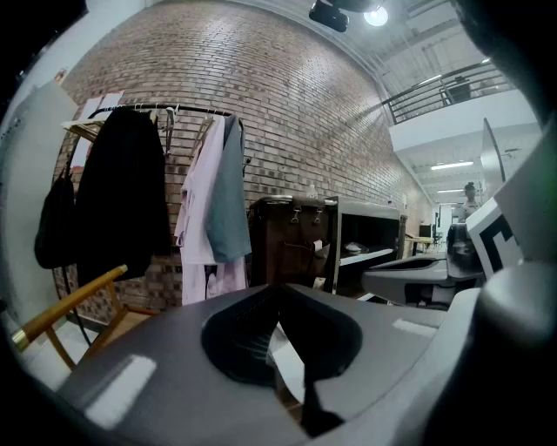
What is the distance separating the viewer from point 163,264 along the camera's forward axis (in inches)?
24.08

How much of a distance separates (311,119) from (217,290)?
149.5cm

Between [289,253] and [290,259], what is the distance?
22mm

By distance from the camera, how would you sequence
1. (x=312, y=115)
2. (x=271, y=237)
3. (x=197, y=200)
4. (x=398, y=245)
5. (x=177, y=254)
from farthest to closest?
(x=312, y=115) → (x=398, y=245) → (x=177, y=254) → (x=271, y=237) → (x=197, y=200)

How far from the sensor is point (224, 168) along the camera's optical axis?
0.355 metres

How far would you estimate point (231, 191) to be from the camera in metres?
0.362

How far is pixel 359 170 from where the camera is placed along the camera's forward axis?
1.374 meters

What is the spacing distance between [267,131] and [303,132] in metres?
0.345

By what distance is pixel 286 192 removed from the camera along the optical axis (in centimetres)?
96.1

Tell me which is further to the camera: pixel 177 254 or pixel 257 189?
pixel 257 189

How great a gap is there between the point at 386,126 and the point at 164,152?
12.058 ft

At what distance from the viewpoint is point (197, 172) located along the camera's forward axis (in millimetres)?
350

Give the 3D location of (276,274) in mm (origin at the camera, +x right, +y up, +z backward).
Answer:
(-9, -212, -498)

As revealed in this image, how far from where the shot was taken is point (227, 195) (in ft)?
1.164

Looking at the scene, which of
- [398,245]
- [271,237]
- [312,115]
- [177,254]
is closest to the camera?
[271,237]

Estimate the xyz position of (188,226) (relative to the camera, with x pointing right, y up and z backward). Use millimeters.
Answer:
(-248, -15, -320)

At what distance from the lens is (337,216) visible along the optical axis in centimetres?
54.6

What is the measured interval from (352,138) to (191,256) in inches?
75.91

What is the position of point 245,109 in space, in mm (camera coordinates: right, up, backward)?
(-247, 849, -802)

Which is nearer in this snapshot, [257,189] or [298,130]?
[257,189]

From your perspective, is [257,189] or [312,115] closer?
[257,189]

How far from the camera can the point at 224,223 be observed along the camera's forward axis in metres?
0.345

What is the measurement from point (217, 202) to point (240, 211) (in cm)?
7.5
